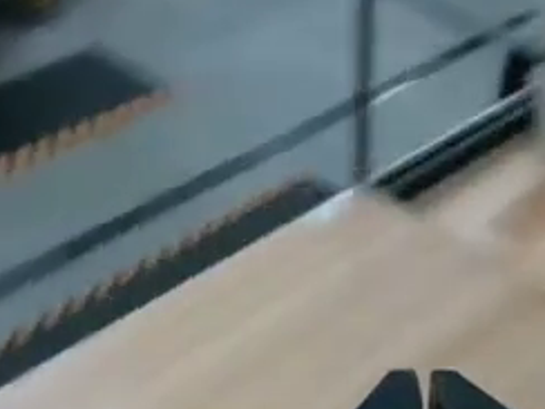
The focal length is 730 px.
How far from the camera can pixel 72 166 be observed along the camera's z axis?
2133 millimetres

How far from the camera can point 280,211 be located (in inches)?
75.47

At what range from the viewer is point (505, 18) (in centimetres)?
282.5

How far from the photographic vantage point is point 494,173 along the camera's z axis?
55.6cm

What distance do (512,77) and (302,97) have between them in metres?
1.778

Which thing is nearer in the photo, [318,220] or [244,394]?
[244,394]

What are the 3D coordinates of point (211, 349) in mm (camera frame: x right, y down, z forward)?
(-31, 76, 378)

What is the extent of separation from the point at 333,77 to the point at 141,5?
3.110 ft

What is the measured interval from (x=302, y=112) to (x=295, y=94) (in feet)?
0.380

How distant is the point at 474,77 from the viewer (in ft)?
8.105

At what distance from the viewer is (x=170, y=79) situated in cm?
253.6

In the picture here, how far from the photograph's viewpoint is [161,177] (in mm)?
2078

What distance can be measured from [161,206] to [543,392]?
1.664m

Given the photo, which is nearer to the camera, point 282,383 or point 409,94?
point 282,383

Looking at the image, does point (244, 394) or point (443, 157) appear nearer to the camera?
point (244, 394)

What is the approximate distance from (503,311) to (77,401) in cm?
22.4

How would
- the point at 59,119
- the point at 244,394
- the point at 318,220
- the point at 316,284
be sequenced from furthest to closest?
1. the point at 59,119
2. the point at 318,220
3. the point at 316,284
4. the point at 244,394

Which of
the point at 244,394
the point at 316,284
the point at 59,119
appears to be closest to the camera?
the point at 244,394

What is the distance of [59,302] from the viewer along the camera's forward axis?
66.41 inches

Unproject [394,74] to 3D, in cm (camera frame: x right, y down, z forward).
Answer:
(43.0, -44.6, 252.9)

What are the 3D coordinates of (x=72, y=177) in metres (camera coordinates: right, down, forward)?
(-0.542, -0.068, 2.091)

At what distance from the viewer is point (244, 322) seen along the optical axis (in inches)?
15.34

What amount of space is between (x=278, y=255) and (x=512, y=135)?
0.270 metres
